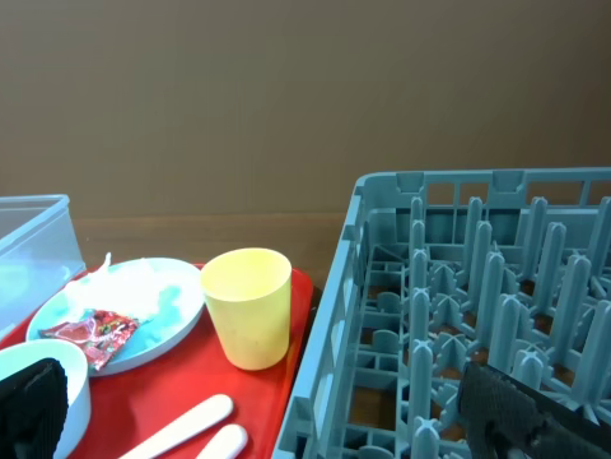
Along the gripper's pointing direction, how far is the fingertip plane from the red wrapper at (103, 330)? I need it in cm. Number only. 23.4
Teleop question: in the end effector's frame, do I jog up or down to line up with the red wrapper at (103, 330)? down
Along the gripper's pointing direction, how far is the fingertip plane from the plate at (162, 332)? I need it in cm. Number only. 25.6
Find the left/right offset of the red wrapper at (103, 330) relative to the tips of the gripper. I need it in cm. left by 14.8
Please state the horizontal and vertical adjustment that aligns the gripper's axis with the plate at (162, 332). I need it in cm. left by 10.0; down by 19.1
